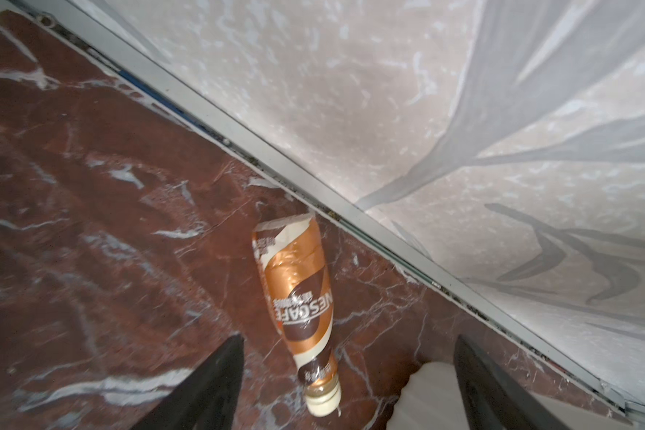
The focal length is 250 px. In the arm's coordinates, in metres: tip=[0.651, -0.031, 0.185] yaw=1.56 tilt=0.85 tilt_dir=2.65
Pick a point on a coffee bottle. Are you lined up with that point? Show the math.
Coffee bottle: at (299, 296)
Spot straight below the gripper: (274, 314)
Gap right in the picture ≈ 0.016 m
Gap up in the picture ≈ 0.014 m
Picture right, in the arm's axes = (cos(yaw), sin(yaw)) = (cos(1.56), sin(1.56)) = (0.011, 1.000)
Picture up, in the arm's axes = (-sin(yaw), cos(yaw)) = (-1.000, 0.011)
Move = gap right · picture right + gap up · picture up = 0.016 · (0.011, 1.000) + 0.014 · (-1.000, 0.011) = (-0.014, 0.016) m
New position = tip + move = (0.651, -0.031) + (-0.014, 0.016) = (0.637, -0.015) m
Distance to move = √((-0.014)² + 0.016²) = 0.021 m
Lined up (within 0.02 m)? 0.021 ≥ 0.02, so no
